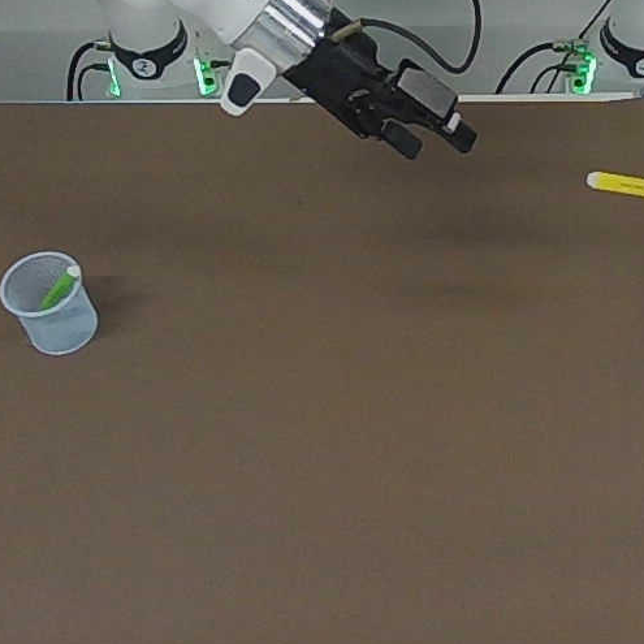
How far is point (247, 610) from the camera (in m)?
0.815
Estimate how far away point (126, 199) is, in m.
1.126
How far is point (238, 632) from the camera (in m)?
0.803
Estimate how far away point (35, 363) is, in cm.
97.1
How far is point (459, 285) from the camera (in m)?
1.049
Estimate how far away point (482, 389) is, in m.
0.965
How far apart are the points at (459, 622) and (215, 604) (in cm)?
25.1
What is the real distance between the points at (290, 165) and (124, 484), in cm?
49.8
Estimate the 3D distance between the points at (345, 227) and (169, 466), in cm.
38.9
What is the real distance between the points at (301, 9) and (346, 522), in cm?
53.9
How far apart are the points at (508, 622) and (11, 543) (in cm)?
53.0
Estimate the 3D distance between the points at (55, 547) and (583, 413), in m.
0.605
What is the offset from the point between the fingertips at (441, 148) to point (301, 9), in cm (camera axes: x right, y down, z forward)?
-11.8, -9.5, -12.4
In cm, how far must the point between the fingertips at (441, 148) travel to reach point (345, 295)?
33.6
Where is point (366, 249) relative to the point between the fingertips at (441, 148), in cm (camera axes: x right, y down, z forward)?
-8.6, 9.3, 31.9
